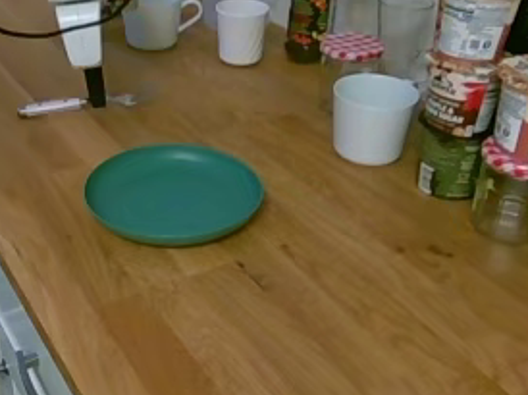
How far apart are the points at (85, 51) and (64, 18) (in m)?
0.044
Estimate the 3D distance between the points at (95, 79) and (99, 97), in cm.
2.9
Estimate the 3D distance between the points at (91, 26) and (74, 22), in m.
0.020
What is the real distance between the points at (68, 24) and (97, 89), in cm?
15.3
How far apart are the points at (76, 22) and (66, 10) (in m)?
0.017
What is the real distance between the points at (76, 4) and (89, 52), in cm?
5.6
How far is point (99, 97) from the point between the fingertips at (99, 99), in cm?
1.3
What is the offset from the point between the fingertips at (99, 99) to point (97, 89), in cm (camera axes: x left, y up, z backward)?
0.0, 1.0, 2.2
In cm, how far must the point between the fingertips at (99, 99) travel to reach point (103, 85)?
3.1
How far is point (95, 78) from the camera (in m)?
0.981
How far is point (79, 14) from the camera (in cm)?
85.0
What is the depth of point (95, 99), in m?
1.006
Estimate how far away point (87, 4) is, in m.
0.851
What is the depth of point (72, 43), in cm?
86.3
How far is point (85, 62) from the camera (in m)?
0.877
